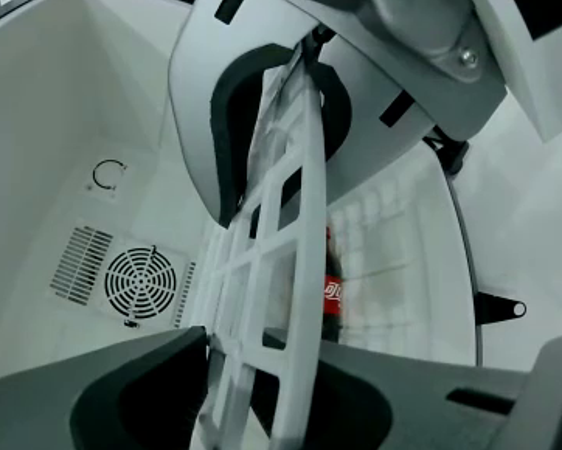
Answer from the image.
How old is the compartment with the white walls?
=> The age of the compartment cannot be determined from the photo.
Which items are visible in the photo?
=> The photo shows a gripper, a white grid-like rack, a dark bottle with a red label, and vents in a white wall.
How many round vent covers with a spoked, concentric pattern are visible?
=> There is one round vent cover with that pattern.
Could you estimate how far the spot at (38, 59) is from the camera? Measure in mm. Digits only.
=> 95
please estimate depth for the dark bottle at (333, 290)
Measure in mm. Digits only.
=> 289
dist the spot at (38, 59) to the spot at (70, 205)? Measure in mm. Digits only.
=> 174
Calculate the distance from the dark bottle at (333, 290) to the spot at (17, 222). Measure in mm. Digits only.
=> 363
